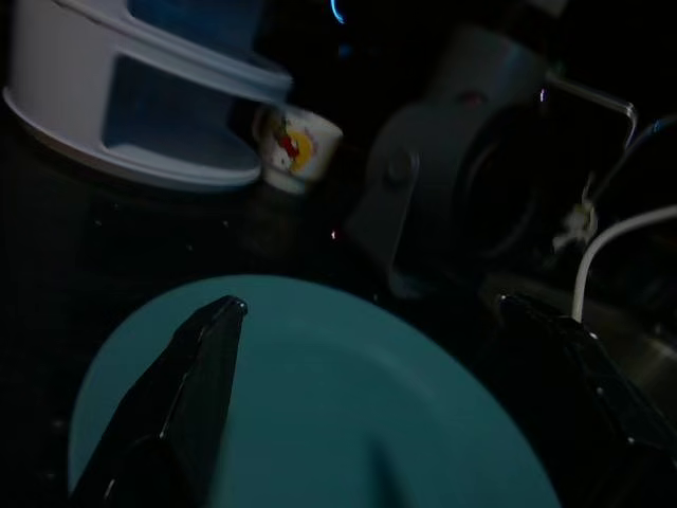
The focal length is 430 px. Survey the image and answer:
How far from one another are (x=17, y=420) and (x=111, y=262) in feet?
0.395

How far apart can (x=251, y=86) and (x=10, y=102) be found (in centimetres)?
21.4

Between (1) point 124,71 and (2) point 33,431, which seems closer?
(2) point 33,431

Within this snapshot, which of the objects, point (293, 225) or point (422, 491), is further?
point (293, 225)

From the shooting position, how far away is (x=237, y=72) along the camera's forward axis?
0.359 meters

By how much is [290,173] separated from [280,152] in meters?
0.025

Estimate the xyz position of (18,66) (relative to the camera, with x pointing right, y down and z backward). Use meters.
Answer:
(-0.277, -0.157, -0.360)

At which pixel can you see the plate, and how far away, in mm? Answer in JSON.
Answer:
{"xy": [340, 424], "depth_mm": 218}

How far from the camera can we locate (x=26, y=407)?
0.162 m

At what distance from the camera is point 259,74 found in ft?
1.234

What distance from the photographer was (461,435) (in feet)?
0.793

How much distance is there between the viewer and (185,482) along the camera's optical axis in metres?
0.066

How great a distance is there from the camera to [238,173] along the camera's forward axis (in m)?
0.446

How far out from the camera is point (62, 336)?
0.647 ft

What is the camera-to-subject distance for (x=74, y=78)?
0.335 metres

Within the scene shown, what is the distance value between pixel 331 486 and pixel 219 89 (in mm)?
310

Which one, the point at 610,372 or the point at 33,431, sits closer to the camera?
the point at 610,372

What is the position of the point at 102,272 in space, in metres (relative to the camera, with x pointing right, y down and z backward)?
(-0.142, 0.012, -0.249)
